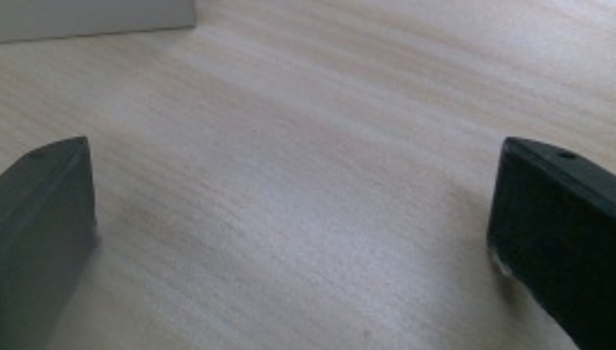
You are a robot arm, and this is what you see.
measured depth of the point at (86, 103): 11.8 cm
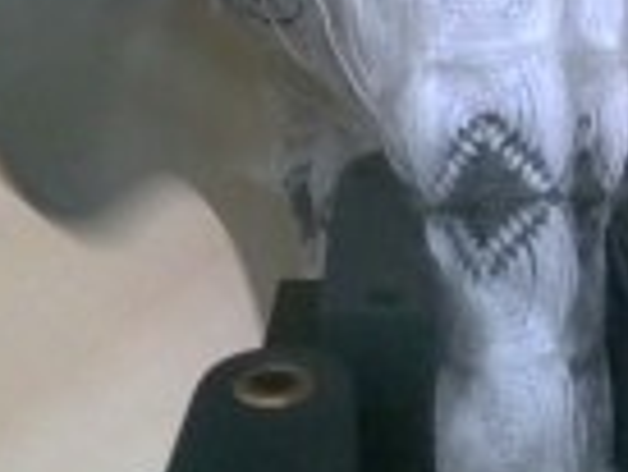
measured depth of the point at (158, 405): 20.5 cm
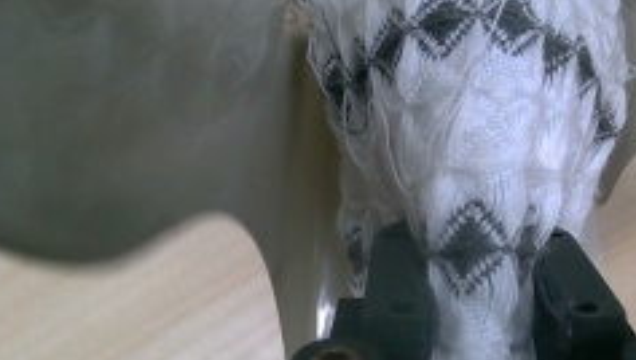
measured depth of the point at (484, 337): 7.7 cm
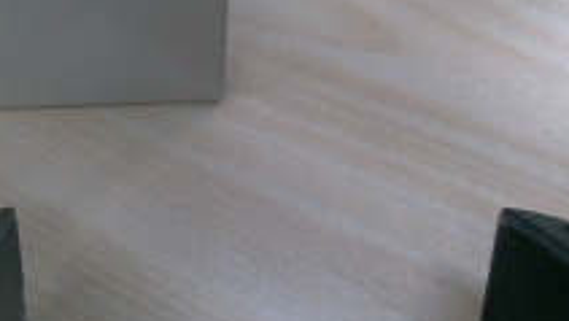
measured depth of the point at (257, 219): 11.6 cm
